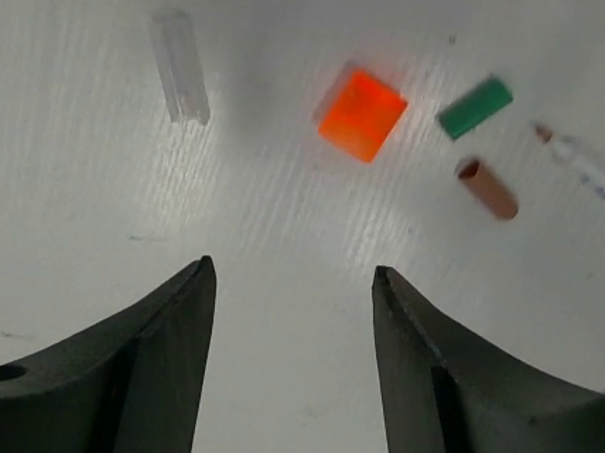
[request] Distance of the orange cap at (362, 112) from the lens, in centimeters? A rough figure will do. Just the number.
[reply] 23
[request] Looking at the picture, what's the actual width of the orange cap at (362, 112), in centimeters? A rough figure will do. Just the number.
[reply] 3
